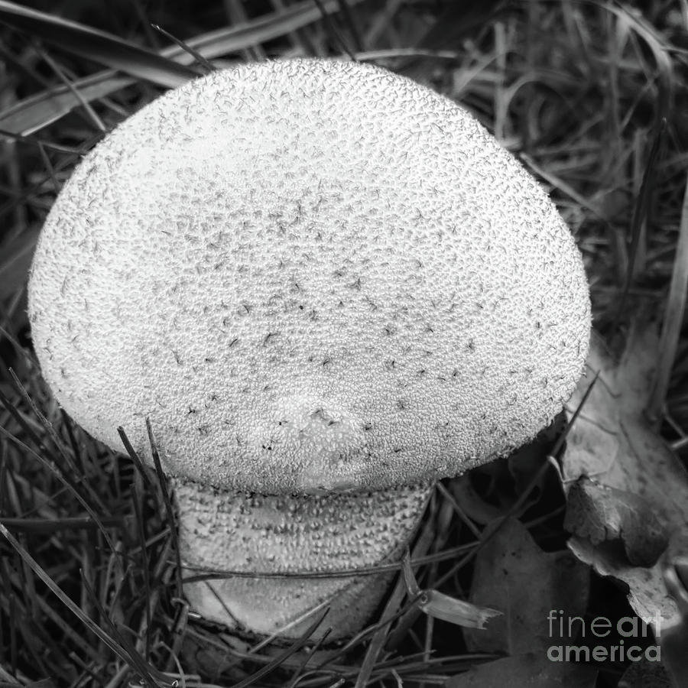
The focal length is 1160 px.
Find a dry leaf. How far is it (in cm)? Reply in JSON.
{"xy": [615, 520], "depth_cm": 18.6}
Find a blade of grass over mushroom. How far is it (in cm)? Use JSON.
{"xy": [167, 507], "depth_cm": 17.4}
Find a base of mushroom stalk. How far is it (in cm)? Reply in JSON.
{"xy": [293, 551], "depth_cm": 18.5}
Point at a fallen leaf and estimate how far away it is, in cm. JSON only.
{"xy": [524, 593], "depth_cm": 18.7}
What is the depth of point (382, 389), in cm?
15.8
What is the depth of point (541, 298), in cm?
16.4
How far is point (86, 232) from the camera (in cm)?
16.5
